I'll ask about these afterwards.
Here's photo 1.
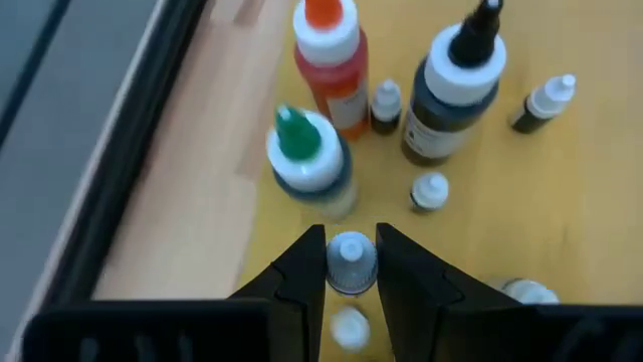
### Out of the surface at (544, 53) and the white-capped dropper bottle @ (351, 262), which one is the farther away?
Looks like the surface at (544, 53).

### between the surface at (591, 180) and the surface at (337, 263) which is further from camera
I'd go with the surface at (591, 180).

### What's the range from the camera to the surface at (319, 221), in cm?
Its depth is about 20.7 centimetres.

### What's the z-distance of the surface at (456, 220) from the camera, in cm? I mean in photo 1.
I'd estimate 19.5 centimetres.

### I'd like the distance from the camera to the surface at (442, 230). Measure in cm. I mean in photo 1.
Around 19.5 centimetres.

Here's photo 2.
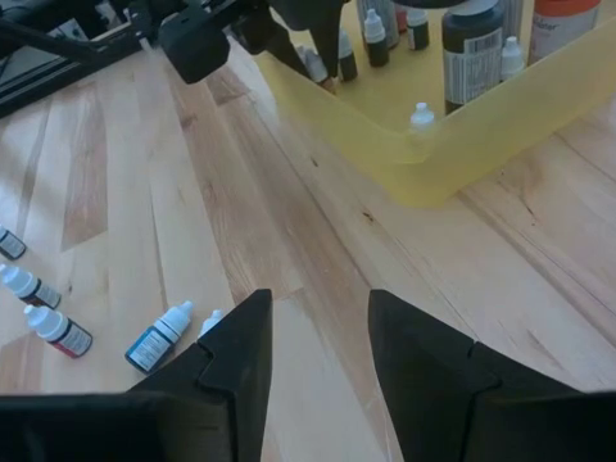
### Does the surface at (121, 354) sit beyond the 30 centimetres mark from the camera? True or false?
false

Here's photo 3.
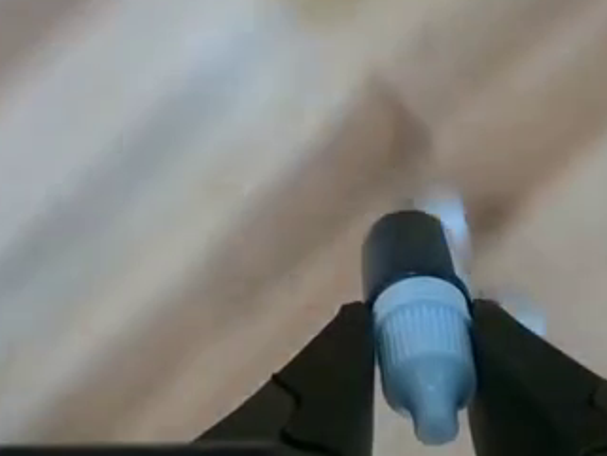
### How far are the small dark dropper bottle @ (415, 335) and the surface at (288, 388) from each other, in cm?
roughly 2.7 centimetres

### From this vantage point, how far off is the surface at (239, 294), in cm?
The surface at (239, 294) sits about 25.6 centimetres away.

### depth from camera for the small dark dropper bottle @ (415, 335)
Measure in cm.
Approximately 9.2 centimetres.

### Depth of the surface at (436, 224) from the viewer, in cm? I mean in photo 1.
I'd estimate 19.7 centimetres.

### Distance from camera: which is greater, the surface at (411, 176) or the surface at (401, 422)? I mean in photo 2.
The surface at (411, 176) sits farther back.

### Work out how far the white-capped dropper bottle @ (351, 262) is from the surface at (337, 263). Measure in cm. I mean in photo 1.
Straight line: 0.4 centimetres.

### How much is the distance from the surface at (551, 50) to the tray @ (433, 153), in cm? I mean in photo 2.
Best guess: 11.9 centimetres.

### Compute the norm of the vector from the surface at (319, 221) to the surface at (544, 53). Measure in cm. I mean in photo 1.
It comes to 18.4 centimetres.

